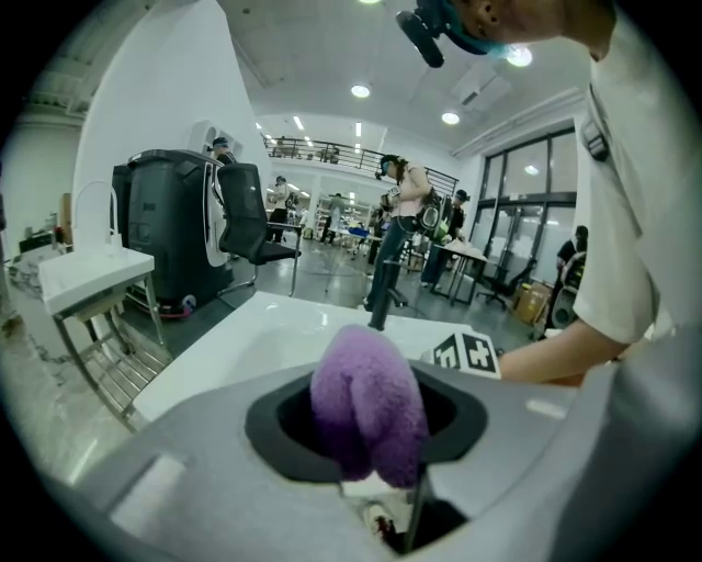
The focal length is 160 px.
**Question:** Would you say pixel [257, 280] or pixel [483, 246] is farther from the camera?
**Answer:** Pixel [483, 246]

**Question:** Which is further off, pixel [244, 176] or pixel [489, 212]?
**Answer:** Pixel [489, 212]

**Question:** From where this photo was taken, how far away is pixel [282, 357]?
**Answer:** 0.29 m

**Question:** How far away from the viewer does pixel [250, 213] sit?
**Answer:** 0.86 m

